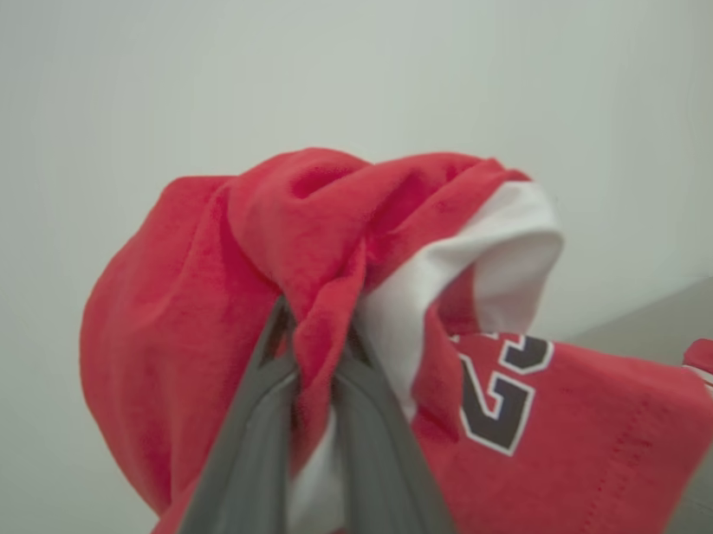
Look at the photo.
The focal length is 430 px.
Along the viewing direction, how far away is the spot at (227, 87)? It's roughly 43.3 cm from the lens.
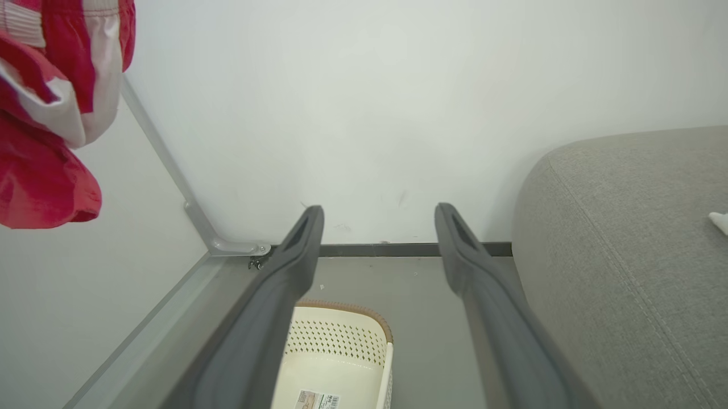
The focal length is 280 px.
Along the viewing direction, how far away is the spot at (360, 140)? It's roughly 58.9 cm from the lens.
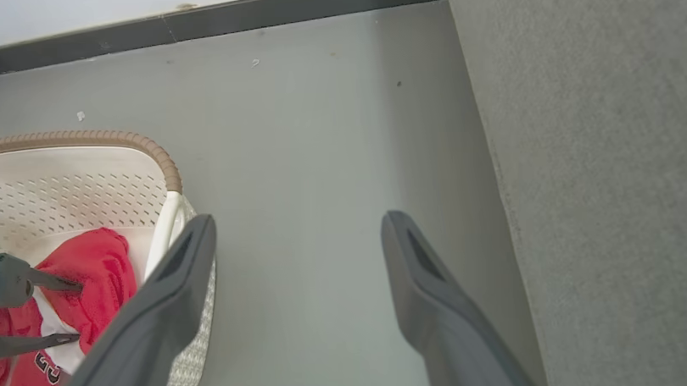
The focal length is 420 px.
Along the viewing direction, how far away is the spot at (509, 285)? It's roughly 38.2 cm from the lens.
